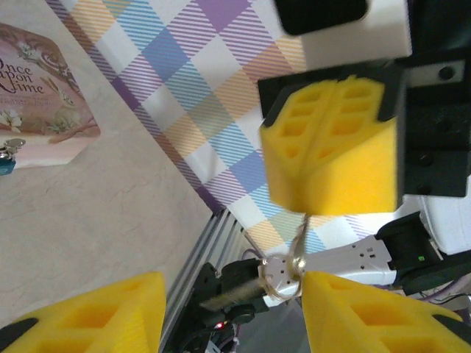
lateral gap from the jaws to the pink box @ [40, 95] - left by 25cm
the pink box depth from viewpoint - 38cm
